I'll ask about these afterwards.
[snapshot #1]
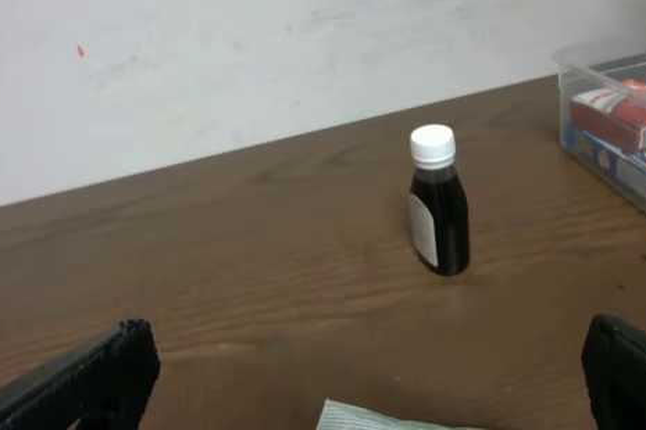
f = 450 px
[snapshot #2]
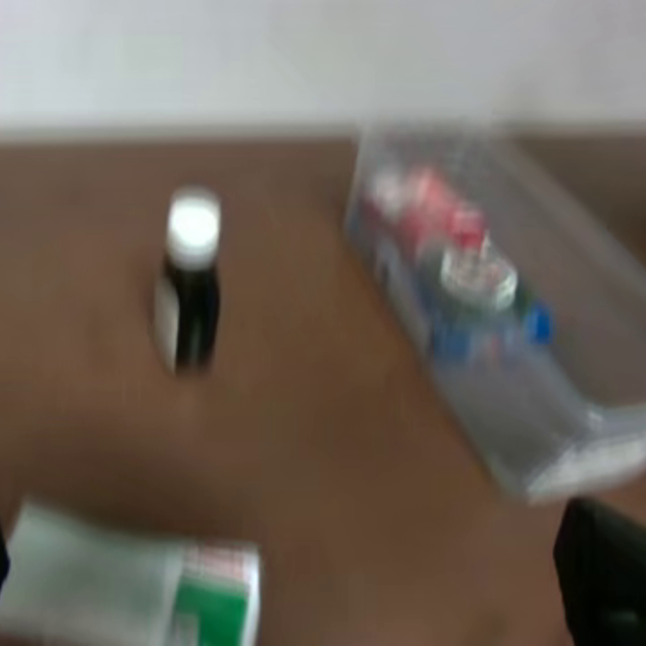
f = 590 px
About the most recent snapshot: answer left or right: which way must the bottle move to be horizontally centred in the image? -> right
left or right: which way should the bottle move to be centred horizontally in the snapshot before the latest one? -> left
